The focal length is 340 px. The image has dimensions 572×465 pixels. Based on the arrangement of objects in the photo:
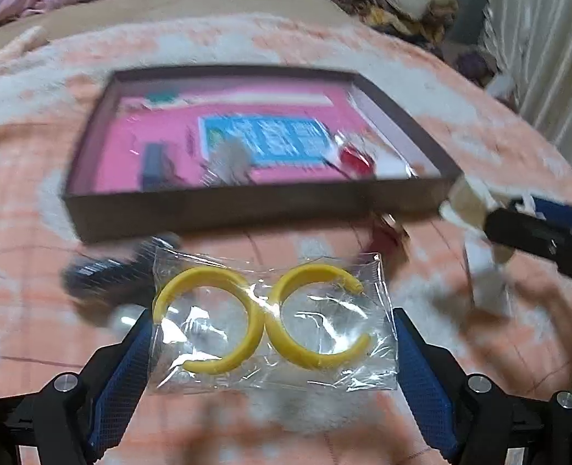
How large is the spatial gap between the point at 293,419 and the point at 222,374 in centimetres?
7.8

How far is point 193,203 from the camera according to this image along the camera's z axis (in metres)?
0.200

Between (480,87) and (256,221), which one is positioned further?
(480,87)

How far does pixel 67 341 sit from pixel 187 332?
10.3 cm

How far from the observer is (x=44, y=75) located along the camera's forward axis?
0.378m

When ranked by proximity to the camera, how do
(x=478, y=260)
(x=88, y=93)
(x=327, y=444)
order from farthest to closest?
(x=88, y=93) → (x=478, y=260) → (x=327, y=444)

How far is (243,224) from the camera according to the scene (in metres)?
0.224

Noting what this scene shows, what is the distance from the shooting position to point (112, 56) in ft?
1.441

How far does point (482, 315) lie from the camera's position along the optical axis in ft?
0.695

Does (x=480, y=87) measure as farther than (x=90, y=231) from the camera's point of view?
Yes

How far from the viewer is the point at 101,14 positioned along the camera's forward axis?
0.745 meters

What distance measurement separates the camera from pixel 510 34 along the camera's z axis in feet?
4.284

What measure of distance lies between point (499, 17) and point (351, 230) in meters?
1.979

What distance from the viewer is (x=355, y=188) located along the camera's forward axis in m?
0.227

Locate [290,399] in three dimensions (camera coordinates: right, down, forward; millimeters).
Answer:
(3, 85, 158)

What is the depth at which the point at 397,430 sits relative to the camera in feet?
0.500

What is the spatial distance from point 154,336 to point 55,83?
0.440 meters

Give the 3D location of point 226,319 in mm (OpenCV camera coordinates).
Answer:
(-19, 29, 108)

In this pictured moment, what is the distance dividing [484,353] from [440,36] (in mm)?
1929

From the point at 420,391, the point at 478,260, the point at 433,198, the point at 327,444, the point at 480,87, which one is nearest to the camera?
the point at 420,391

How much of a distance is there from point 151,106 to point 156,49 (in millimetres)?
240

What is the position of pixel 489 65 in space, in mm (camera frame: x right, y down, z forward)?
(1005, -806, 1283)

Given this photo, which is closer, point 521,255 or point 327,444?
point 327,444
